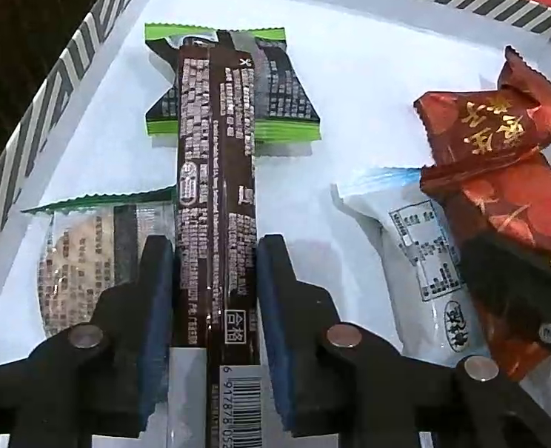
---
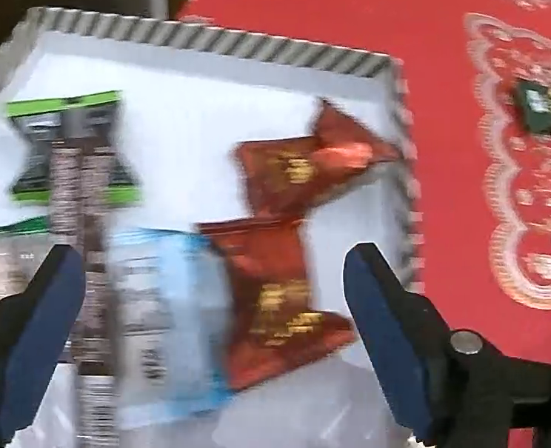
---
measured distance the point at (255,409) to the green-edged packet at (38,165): 14.4 cm
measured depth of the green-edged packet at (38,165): 18.8 cm
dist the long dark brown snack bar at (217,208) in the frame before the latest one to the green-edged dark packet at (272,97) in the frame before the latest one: 5.2 cm
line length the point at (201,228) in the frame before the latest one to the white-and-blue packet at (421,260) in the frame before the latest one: 7.0 cm
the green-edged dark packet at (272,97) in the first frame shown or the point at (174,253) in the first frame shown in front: The point at (174,253) in the first frame shown
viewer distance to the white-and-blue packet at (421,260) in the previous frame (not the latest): 14.2 cm
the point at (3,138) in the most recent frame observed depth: 21.9 cm
